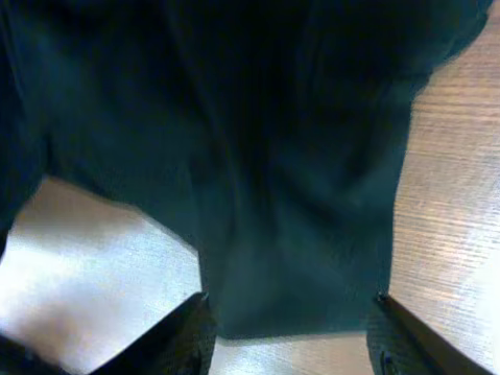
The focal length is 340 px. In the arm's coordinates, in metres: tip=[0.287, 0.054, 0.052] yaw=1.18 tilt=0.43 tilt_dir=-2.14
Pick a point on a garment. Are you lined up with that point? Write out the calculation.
Garment: pixel (263, 139)
Spot straight below the gripper: (342, 231)
Offset right in the image ≈ -0.033 m
Offset up in the image ≈ 0.036 m
Image right, in the arm's axes = (cos(yaw), sin(yaw)) = (cos(1.18), sin(1.18)) = (0.381, 0.925)
Image up, in the arm's axes = (-sin(yaw), cos(yaw)) = (-0.925, 0.381)
Move = offset right × image right + offset up × image up = -0.033 × (0.381, 0.925) + 0.036 × (-0.925, 0.381) = (-0.046, -0.017) m
New position = tip + move = (0.287, 0.054) + (-0.046, -0.017) = (0.241, 0.037) m
Distance to move = √((-0.046)² + (-0.017)²) = 0.049 m
Lined up (within 0.02 m)? 0.049 ≥ 0.02, so no
